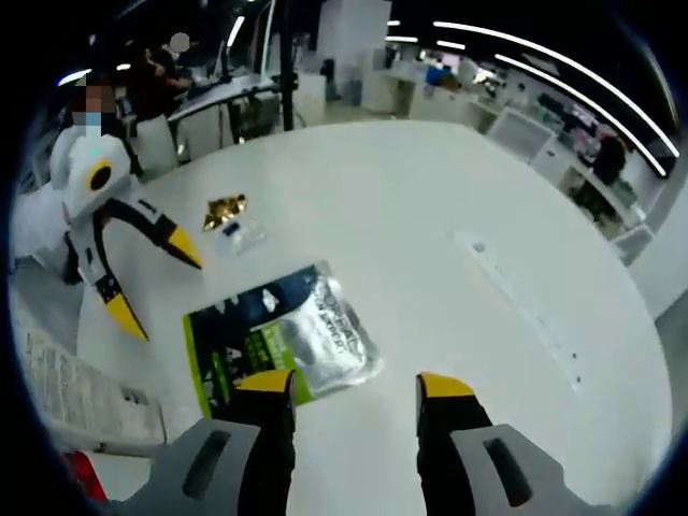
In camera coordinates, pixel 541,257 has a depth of 274 mm.
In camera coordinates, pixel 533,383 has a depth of 160 mm.
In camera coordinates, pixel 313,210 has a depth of 282 mm.
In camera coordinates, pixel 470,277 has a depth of 236 mm.
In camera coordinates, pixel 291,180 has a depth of 325 mm.
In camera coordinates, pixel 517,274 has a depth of 246 mm.
